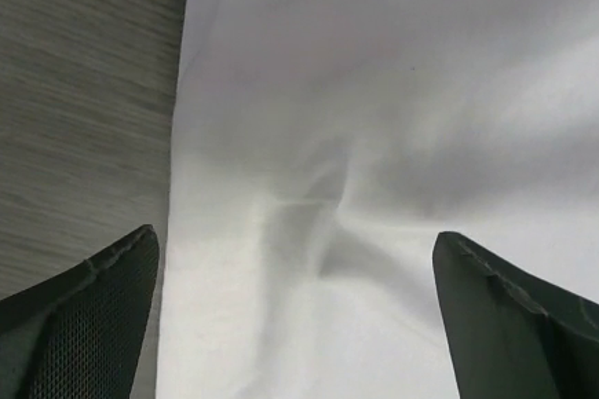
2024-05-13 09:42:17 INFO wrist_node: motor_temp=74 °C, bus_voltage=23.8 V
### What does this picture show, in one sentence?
A gripper's two dark fingers are over a creased white cloth-like sheet on a grey streaked surface.

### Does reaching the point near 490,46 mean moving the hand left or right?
right

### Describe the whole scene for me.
A wrinkled white sheet of cloth-like material covers most of the view, lying on a dark grey surface with a fine streaked grain. Two dark gripper fingers reach in from the bottom left and bottom right. Soft shadows and creases run across the white material, with a sharper fold near the middle.

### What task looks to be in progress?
Probably handling or folding cloth

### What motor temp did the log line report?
74 °C

